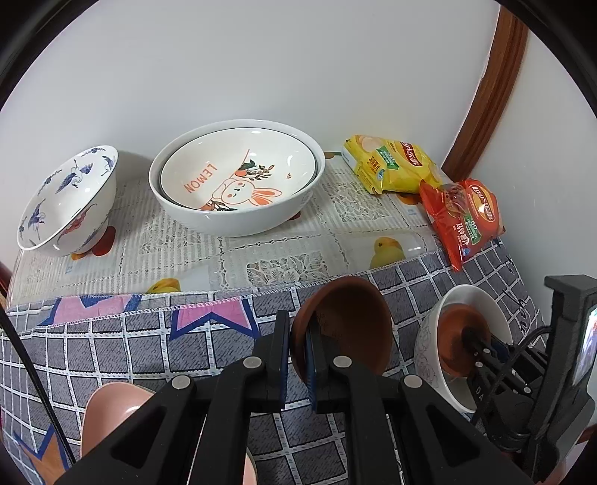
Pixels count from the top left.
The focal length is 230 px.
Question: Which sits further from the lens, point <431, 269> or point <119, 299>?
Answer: point <431, 269>

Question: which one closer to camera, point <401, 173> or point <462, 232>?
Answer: point <462, 232>

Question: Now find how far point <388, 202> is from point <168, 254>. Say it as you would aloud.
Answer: thirty centimetres

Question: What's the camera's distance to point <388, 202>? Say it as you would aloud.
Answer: thirty-one centimetres

